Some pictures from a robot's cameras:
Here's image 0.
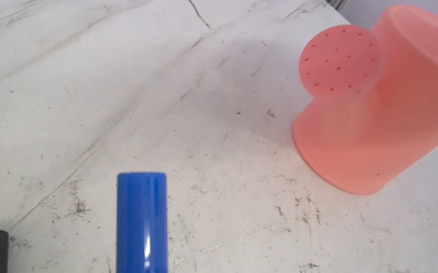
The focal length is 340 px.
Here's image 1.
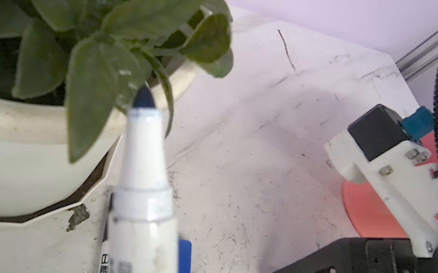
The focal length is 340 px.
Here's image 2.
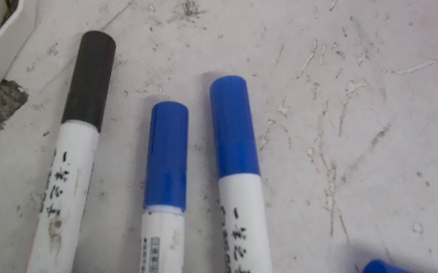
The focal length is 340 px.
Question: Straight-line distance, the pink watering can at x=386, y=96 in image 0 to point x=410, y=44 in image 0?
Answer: Just about 3.4 centimeters.

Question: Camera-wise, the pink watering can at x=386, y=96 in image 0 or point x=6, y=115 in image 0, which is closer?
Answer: Point x=6, y=115 in image 0 is closer.

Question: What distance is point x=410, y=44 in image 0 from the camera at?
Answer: 25.7 centimeters.

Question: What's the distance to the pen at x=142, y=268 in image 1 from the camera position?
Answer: Close to 5.9 centimeters.

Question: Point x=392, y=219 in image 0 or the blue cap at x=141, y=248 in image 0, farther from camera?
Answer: Point x=392, y=219 in image 0 is the more distant one.

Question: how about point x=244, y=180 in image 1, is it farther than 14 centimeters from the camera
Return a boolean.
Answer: True

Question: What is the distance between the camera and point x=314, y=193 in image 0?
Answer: 31.0 centimeters, roughly.

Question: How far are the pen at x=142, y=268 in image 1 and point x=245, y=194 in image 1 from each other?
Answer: Roughly 27.0 centimeters in a straight line.

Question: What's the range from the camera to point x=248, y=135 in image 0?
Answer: Point x=248, y=135 in image 0 sits about 32.1 centimeters away.

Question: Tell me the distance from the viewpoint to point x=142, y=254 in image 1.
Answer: Somewhere near 5.9 centimeters.

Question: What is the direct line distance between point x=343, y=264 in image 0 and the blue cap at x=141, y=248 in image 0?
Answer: Approximately 23.3 centimeters.

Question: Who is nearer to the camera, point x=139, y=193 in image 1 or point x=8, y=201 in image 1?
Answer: Point x=139, y=193 in image 1, it seems.

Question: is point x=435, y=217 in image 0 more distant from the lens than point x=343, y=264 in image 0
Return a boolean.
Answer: True

